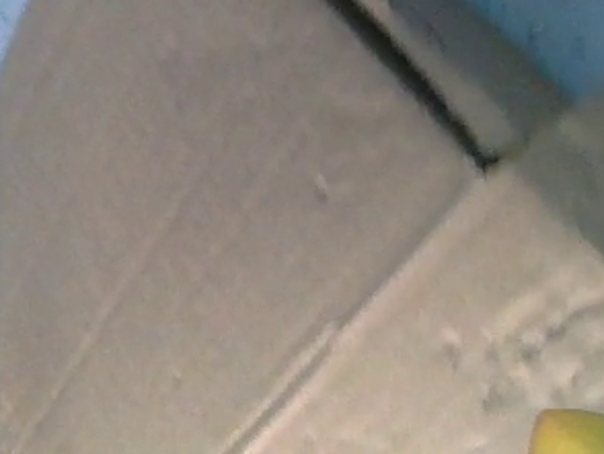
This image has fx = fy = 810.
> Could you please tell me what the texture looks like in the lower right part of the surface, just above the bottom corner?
Wrinkled and bumpy
> Please verify whether the lens is less than 40 cm from the box seen at (249, 292).
Yes
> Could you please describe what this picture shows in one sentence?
A blurry close-up shows a tan, cardboard-like surface with creases and a dark gap, with blue areas at the top corners and a yellow object at the lower right edge.
